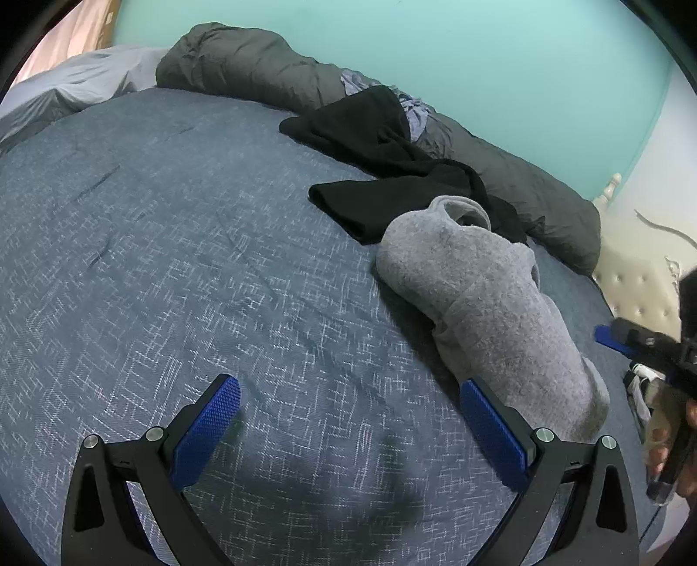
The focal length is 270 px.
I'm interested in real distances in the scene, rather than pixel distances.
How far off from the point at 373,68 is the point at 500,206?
70.9 centimetres

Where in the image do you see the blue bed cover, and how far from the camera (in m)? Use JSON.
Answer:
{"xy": [174, 261], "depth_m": 0.193}

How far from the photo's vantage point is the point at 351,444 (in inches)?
6.45

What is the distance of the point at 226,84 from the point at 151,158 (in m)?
0.479

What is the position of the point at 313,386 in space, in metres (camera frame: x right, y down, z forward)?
(-0.025, 0.062, 0.179)

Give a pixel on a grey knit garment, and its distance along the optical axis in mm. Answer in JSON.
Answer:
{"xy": [479, 296], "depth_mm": 205}

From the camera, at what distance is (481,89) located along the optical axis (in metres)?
0.714

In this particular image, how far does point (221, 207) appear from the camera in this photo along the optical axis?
26.3 centimetres

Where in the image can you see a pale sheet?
[79,83]

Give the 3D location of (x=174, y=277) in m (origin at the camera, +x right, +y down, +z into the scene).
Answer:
(-0.140, -0.016, 0.184)

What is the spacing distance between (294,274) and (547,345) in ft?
0.745

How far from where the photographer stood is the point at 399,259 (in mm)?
255

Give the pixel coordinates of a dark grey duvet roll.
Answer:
[262,70]

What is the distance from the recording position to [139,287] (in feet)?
0.532

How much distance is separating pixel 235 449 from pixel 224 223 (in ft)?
0.699

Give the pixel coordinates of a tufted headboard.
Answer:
(641, 288)

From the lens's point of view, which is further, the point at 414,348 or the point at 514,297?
the point at 414,348

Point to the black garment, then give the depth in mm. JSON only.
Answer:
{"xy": [384, 144], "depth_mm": 498}

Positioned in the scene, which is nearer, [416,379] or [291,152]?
[416,379]

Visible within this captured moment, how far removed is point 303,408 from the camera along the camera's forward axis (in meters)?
0.166

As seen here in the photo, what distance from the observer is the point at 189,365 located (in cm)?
14.8

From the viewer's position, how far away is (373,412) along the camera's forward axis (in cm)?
18.5
